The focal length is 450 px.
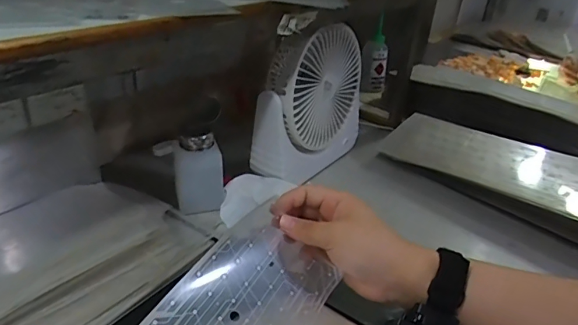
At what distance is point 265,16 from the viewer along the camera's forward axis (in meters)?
0.415

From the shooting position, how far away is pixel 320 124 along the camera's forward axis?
23.74 inches

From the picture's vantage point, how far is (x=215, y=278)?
37.1cm

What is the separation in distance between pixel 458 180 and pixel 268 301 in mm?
336

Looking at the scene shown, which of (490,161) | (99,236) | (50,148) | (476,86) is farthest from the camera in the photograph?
(476,86)

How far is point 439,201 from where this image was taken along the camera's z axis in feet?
1.963

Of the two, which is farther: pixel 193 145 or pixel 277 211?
pixel 193 145

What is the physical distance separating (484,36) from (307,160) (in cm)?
141.6

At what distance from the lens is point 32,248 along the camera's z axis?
0.422 metres

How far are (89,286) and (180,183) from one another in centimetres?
16.9

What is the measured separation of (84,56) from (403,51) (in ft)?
2.071

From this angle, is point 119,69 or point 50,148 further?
point 50,148

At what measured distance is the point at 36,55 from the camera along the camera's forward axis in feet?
0.882

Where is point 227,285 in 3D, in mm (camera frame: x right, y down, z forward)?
(-52, 103, 374)

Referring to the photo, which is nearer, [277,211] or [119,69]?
[119,69]

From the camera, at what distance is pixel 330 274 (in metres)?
0.425

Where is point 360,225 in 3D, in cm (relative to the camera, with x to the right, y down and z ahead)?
(6.2, 5.5, 38.9)

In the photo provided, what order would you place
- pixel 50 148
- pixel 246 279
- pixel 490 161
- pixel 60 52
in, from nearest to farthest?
1. pixel 60 52
2. pixel 246 279
3. pixel 50 148
4. pixel 490 161

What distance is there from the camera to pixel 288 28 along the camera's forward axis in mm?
442

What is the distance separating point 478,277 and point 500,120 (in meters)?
0.509

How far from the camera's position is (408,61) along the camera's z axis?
789 millimetres

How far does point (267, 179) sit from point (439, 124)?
0.986ft

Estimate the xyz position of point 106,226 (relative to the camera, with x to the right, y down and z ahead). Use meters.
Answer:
(-0.180, 0.064, 0.441)
